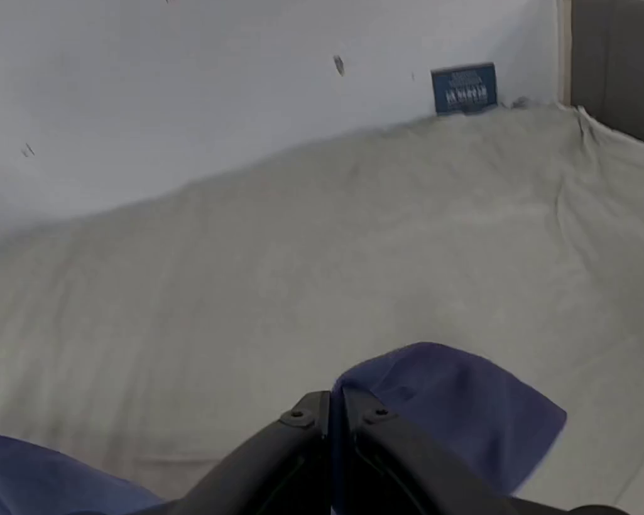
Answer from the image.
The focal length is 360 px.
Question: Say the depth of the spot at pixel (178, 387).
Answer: ~40.4 cm.

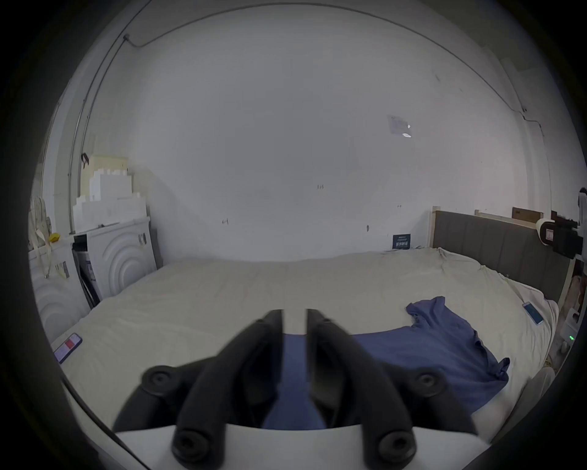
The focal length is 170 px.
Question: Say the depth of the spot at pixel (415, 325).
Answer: ~39.1 cm.

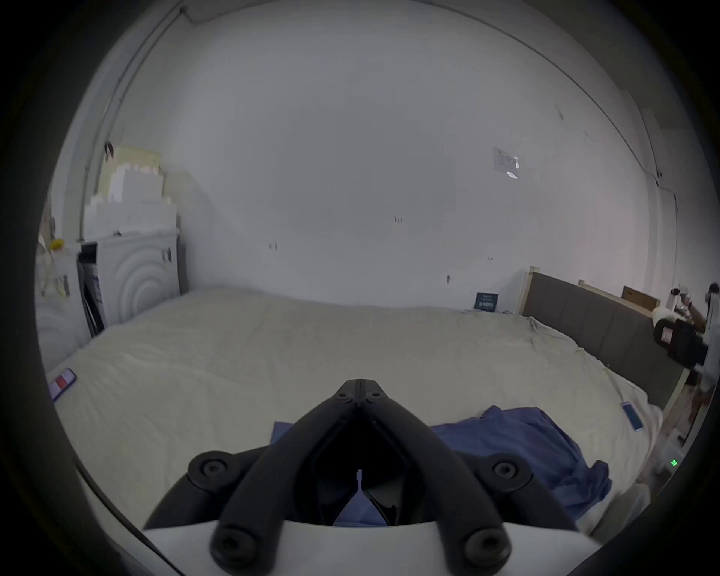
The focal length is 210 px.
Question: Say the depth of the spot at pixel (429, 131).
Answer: ~92.1 cm.

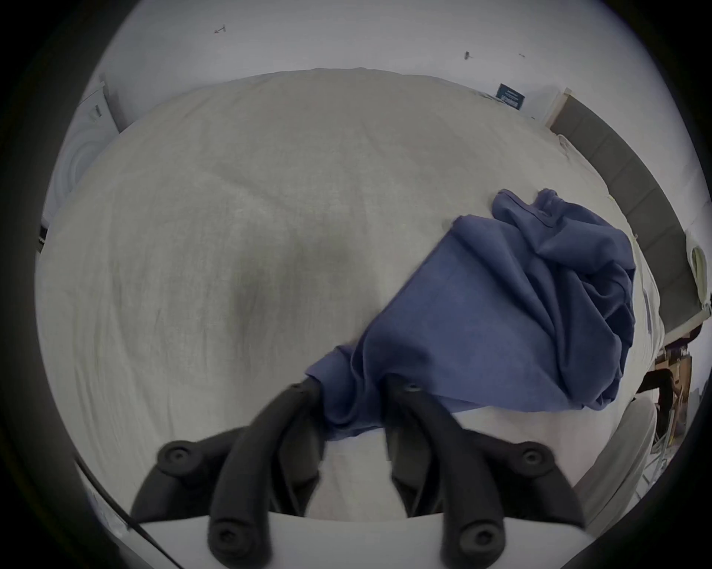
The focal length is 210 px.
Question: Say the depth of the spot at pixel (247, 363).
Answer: ~10.9 cm.

